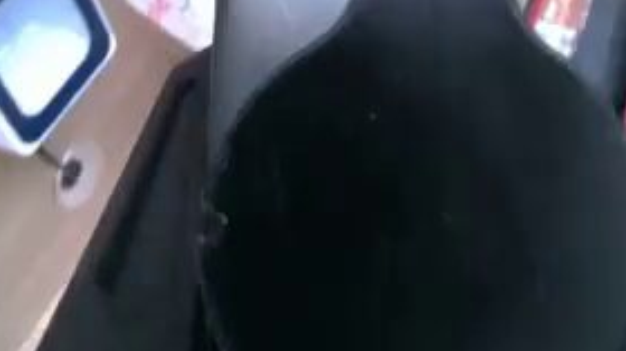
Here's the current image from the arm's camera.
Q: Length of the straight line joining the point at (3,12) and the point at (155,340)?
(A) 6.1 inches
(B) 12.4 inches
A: (B) 12.4 inches
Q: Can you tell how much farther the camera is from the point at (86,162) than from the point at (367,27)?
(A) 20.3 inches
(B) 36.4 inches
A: (A) 20.3 inches
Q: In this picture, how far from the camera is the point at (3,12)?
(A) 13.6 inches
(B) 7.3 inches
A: (A) 13.6 inches
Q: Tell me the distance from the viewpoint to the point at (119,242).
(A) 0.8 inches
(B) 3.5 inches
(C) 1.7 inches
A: (B) 3.5 inches
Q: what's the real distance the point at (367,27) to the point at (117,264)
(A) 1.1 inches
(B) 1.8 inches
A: (B) 1.8 inches
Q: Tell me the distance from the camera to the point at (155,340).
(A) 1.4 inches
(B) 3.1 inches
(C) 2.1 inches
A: (B) 3.1 inches
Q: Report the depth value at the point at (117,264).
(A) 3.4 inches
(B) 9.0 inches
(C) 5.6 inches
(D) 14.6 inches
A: (A) 3.4 inches
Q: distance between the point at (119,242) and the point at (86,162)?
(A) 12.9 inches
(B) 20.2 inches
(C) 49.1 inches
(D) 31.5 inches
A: (B) 20.2 inches
